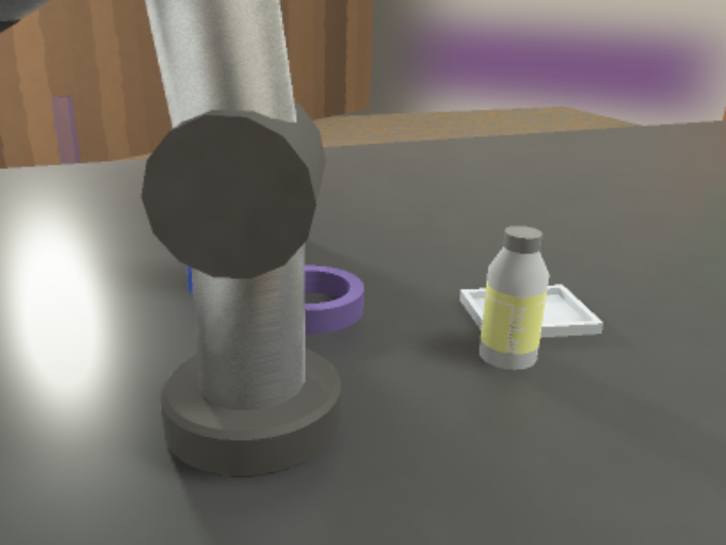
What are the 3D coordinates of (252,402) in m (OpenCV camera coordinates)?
(-0.070, 0.083, 0.431)

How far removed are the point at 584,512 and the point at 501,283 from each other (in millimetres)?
190

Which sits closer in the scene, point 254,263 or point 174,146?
point 174,146

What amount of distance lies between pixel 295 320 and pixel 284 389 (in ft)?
0.156

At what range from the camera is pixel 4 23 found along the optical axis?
13.66 inches

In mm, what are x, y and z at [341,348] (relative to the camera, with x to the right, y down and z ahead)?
(-18, 66, 579)

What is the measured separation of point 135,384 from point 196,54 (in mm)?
278

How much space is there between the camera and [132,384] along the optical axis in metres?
0.521

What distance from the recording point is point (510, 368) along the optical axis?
55.3cm

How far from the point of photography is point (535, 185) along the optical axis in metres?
1.095

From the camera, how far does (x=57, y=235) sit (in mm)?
812

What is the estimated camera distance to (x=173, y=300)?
65.7cm

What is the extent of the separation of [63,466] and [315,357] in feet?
0.579

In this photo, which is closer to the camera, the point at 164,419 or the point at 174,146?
the point at 174,146

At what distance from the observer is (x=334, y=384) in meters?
0.463

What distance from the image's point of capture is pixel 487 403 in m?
0.506

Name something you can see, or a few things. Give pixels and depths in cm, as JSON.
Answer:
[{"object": "bottle", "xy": [515, 300], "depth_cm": 52.9}]
